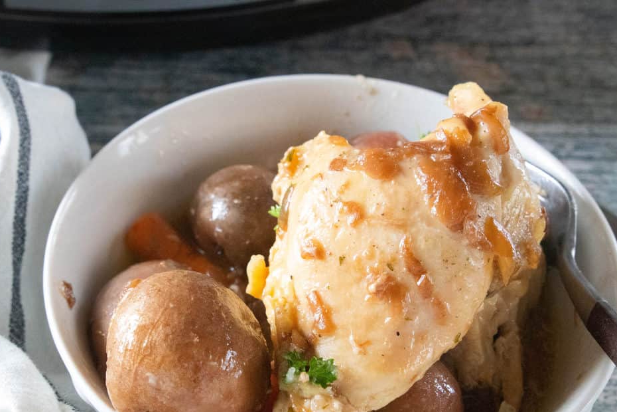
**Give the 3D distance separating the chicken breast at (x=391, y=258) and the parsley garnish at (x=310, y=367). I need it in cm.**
Roughly 3.6 cm in a straight line.

